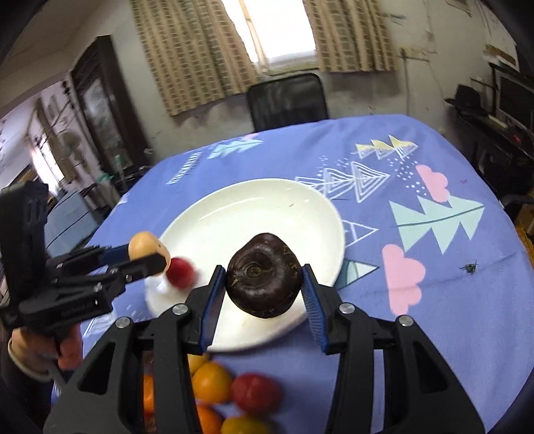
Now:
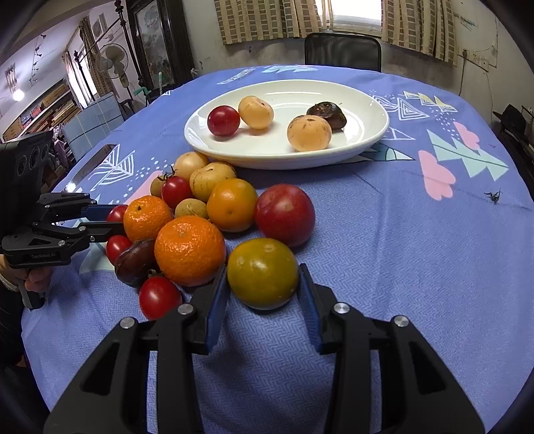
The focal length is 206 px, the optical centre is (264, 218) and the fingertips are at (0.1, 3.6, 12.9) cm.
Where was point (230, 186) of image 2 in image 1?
[207, 374]
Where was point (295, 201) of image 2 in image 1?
[263, 390]
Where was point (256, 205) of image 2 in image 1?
[230, 387]
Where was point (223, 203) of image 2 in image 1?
[204, 390]
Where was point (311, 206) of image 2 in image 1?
[278, 388]
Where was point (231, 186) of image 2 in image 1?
[208, 374]
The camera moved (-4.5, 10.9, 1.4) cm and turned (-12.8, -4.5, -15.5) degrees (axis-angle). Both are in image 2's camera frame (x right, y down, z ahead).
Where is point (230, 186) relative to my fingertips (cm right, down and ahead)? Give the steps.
In image 1: (207, 374)
Lens distortion: too large to triangulate
Depth by eye ≈ 14.2 cm
Right of the camera = (x - centre x) * depth / focal length = (230 - 264) * 14.2 / 206 = -2.3 cm
Down from the camera = (y - centre y) * depth / focal length = (186 - 218) * 14.2 / 206 = -2.2 cm
Offset = (right, down, depth) - fingertips = (-2.3, -2.2, 14.2) - (0.1, 3.6, 12.9) = (-2.4, -5.8, 1.3) cm
Between the fingers? no
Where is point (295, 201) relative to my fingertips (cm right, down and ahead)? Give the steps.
In image 1: (263, 390)
Lens distortion: too large to triangulate
Depth by eye ≈ 12.1 cm
Right of the camera = (x - centre x) * depth / focal length = (295 - 264) * 12.1 / 206 = 1.8 cm
Down from the camera = (y - centre y) * depth / focal length = (201 - 218) * 12.1 / 206 = -1.0 cm
Offset = (right, down, depth) - fingertips = (1.8, -1.0, 12.1) - (0.1, 3.6, 12.9) = (1.7, -4.6, -0.8) cm
Between the fingers? no
